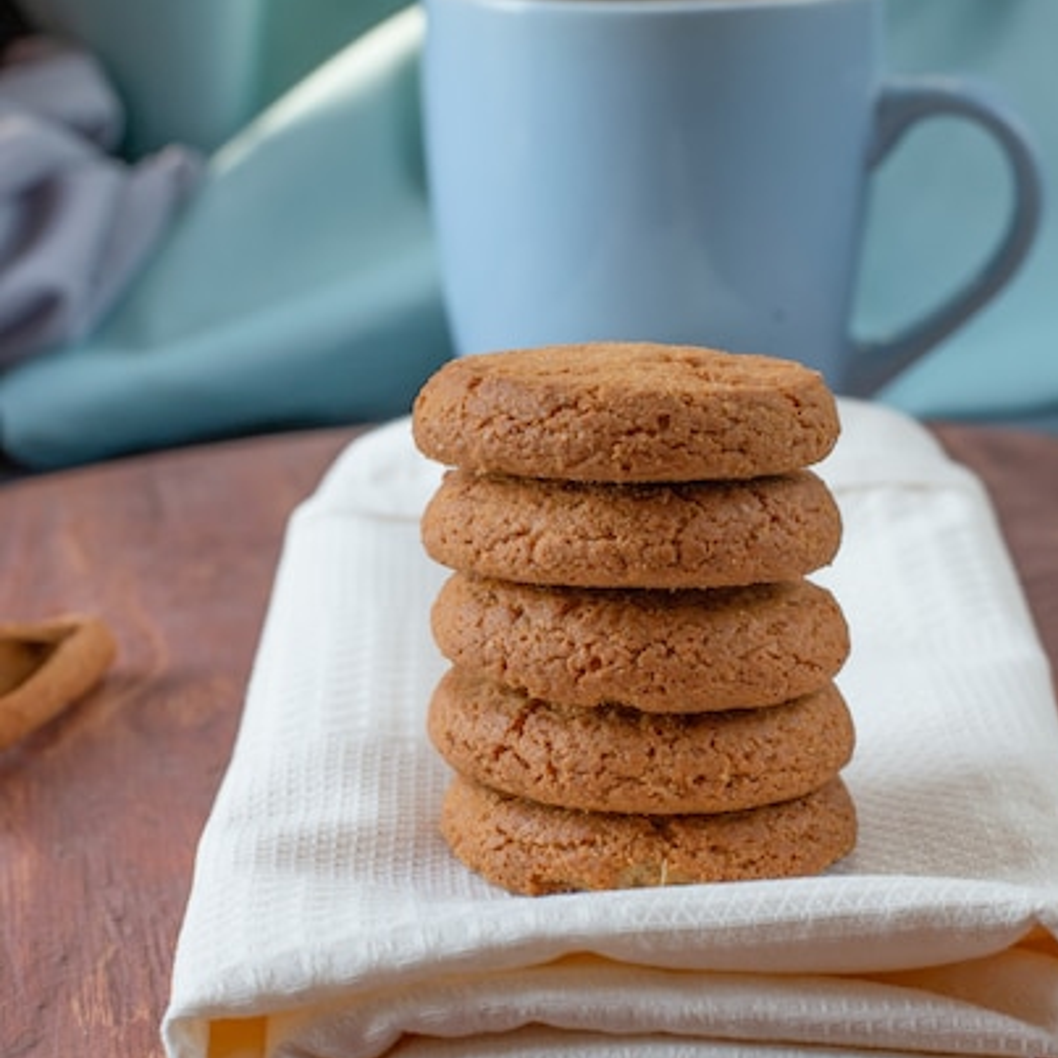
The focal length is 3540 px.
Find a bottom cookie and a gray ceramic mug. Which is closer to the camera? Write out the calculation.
Bottom cookie: pixel (644, 844), depth ≈ 49.3 cm
Gray ceramic mug: pixel (681, 153), depth ≈ 70.8 cm
Compare the depths: 49.3 < 70.8
Closer to the camera: bottom cookie
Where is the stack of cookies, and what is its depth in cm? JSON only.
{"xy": [634, 615], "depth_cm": 48.7}
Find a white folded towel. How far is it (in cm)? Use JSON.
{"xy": [644, 977], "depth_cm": 46.8}
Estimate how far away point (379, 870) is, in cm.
49.2
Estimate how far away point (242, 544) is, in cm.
68.2
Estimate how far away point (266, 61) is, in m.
0.969
